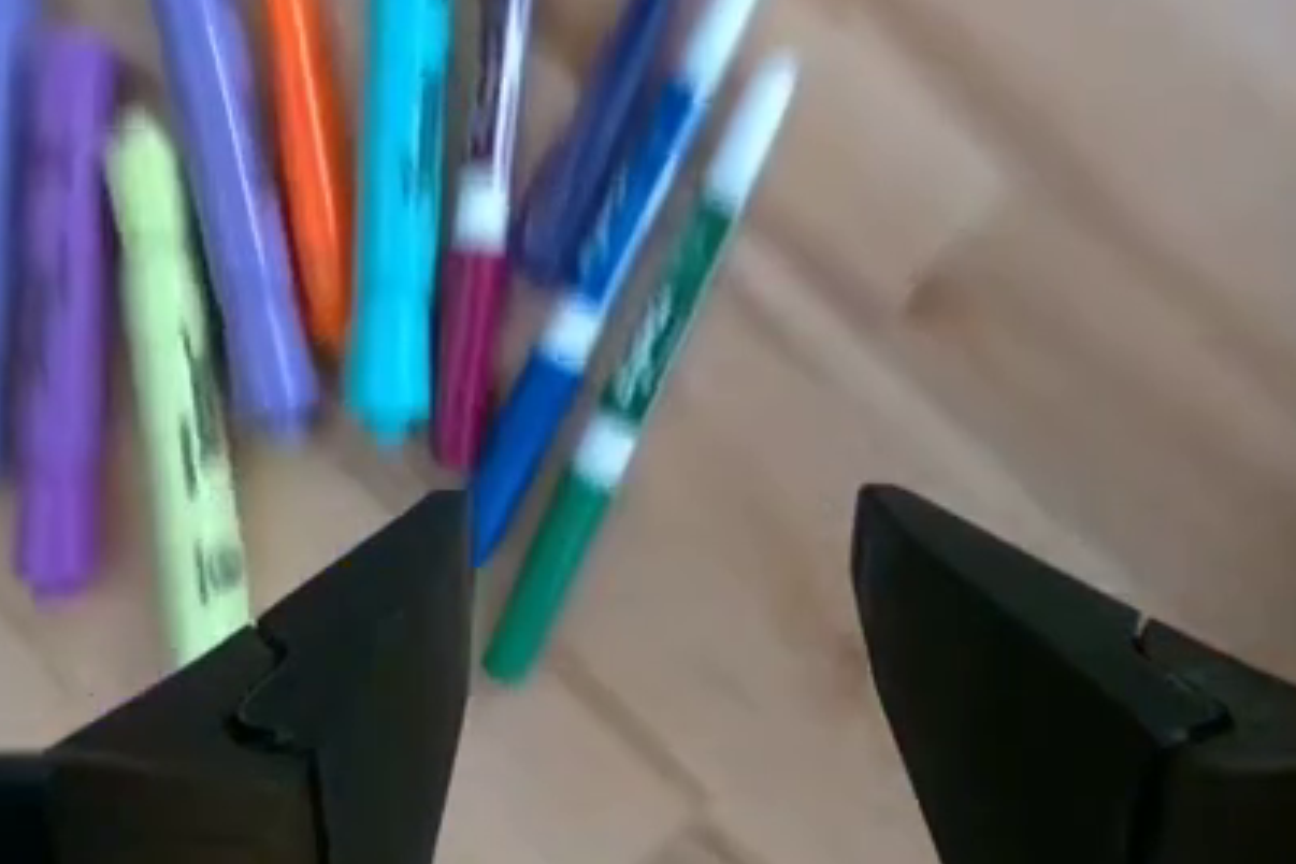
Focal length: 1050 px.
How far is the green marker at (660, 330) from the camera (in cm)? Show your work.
Real size ≈ 14.2 cm
Edge pixels: (497, 679), (788, 57)
Size in the image = √((788 - 497)² + (679 - 57)²) = 687 px
Depth = focal length · real size / size in the image = 1050 · 14.2 / 687 = 21.7 cm
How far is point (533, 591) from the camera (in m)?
0.215
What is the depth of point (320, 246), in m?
0.220
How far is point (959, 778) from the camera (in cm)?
8.3
